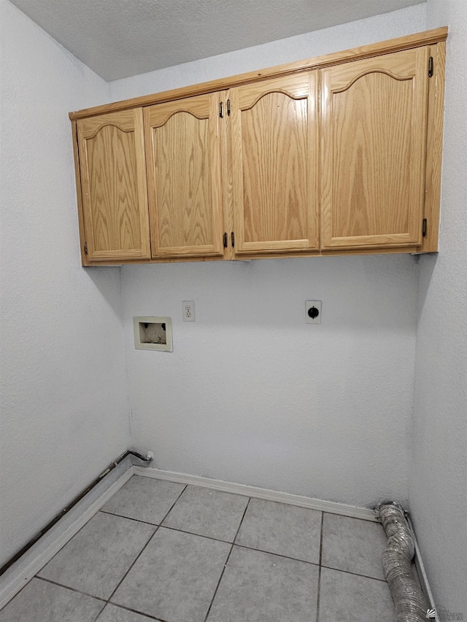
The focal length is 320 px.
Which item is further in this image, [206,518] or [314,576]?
[206,518]

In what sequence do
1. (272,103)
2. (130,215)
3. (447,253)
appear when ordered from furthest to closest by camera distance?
(130,215) → (272,103) → (447,253)

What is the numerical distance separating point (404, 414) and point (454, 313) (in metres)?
0.75

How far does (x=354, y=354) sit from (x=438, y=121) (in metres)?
1.02

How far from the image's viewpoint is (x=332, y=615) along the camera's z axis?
1.21 m

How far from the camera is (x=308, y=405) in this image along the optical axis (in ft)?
5.59

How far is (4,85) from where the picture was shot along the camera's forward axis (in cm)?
128

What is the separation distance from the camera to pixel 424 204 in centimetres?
117

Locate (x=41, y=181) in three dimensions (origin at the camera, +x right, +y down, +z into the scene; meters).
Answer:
(-0.87, -0.59, 1.44)

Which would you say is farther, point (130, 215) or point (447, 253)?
point (130, 215)

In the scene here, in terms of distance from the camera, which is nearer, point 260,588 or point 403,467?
point 260,588

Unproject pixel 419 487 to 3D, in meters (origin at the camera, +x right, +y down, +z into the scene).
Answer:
(0.82, 0.78, 1.41)

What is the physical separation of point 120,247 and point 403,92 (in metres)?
1.35

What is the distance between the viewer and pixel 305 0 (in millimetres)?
1315

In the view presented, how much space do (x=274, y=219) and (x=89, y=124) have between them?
41.5 inches

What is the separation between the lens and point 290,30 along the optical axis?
1.50 meters

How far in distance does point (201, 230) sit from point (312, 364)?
0.89m

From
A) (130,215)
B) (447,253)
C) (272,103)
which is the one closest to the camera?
(447,253)

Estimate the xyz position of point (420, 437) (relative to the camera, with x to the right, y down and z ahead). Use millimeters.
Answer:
(827, 561, 1403)

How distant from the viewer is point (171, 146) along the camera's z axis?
146 centimetres

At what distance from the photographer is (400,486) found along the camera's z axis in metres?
1.61

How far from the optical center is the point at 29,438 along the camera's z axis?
140 cm

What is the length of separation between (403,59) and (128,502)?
2444 millimetres
